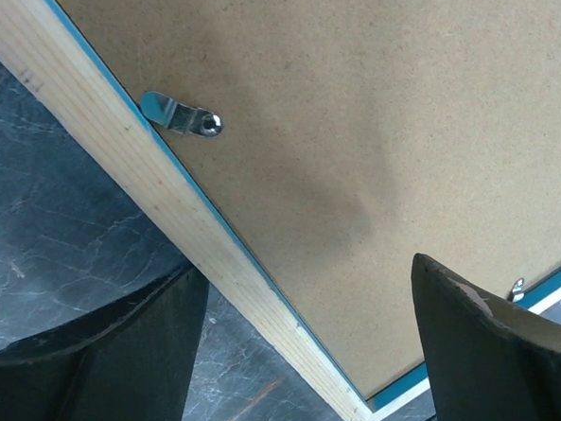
Could you estimate how far pixel (187, 173) is from the camera? Report lengths in millimetres.
=> about 122 millimetres
Could you estimate how far pixel (403, 16) is from the camera? Report lengths in millimetres.
=> about 116 millimetres
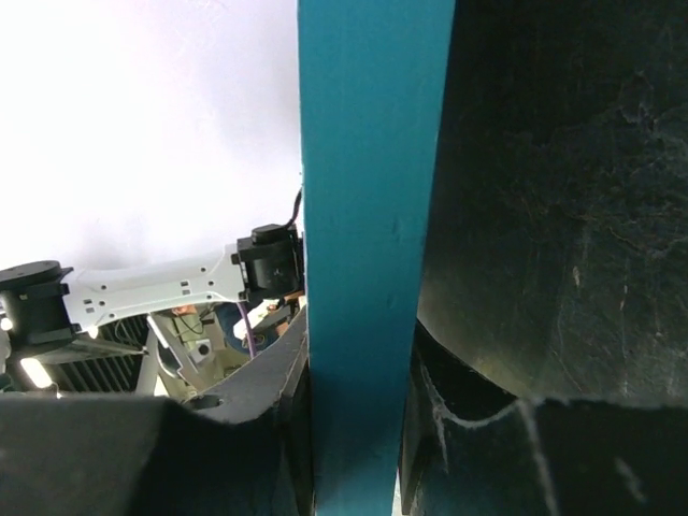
Could you estimate how far pixel (634, 202) is from the camera? Report lengths in millimetres.
=> about 106 millimetres
Could you estimate how far pixel (248, 415) is from the camera? Report lengths in millimetres.
=> about 71 millimetres
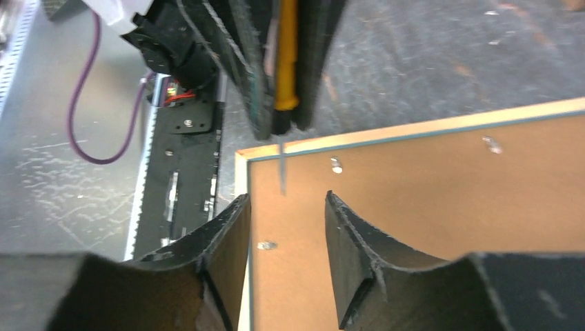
Could you estimate how far pixel (154, 47) is from the camera? Report lengths in millimetres.
=> about 355 millimetres
Could you estimate how far pixel (110, 203) is from the camera? Report lengths in millimetres.
=> about 447 millimetres
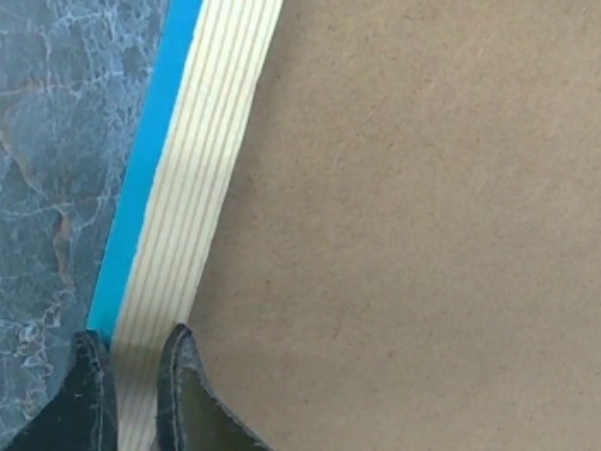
Could you estimate how far pixel (381, 164) is from the camera? Report lengths in millimetres.
=> about 167 millimetres
Could you estimate how far pixel (499, 210) is from the camera? Report lengths in millimetres.
=> about 185 millimetres
